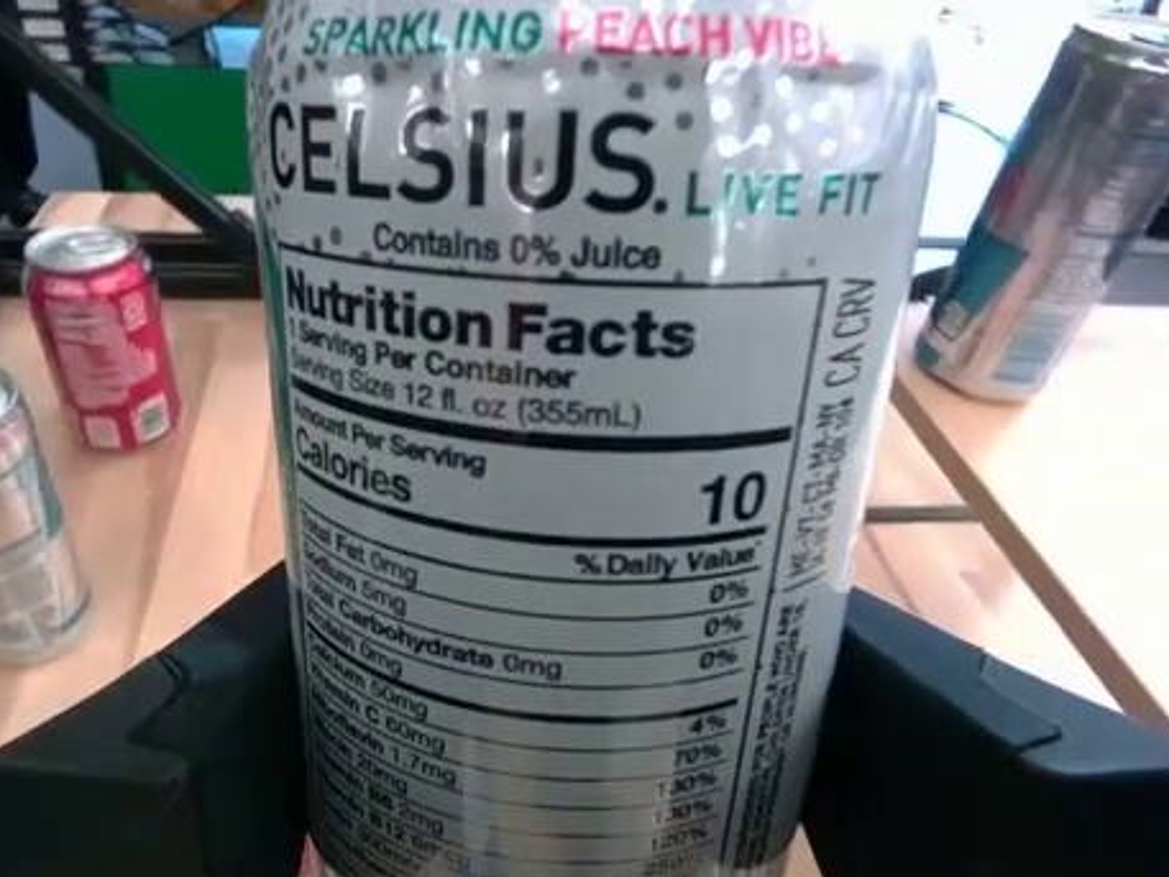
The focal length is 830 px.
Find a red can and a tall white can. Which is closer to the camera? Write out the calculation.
Red can: pixel (88, 272), depth ≈ 42.3 cm
Tall white can: pixel (594, 190), depth ≈ 5.2 cm
Depths: 5.2 < 42.3
Answer: tall white can
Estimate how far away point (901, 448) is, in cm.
55.4
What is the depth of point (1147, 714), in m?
0.233
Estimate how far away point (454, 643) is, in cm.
6.5
